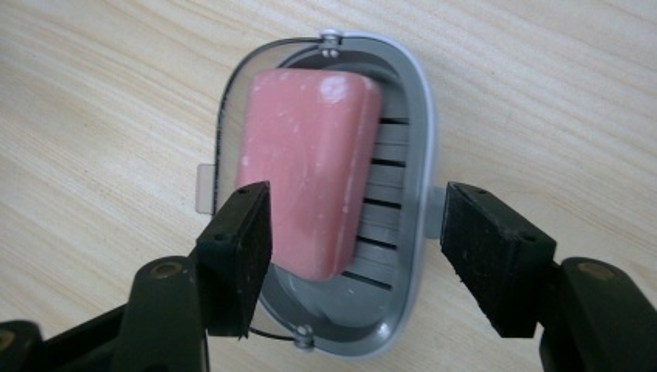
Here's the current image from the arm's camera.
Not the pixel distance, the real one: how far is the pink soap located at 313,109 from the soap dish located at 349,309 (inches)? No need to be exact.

Straight line: 4 in.

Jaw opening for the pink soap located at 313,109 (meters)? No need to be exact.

I'd say 0.06 m.

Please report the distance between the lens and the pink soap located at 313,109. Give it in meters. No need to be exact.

0.15 m or so.

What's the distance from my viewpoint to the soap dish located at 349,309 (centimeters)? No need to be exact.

Estimated at 16 cm.

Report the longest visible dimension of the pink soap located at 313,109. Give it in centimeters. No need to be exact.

Somewhere around 9 cm.

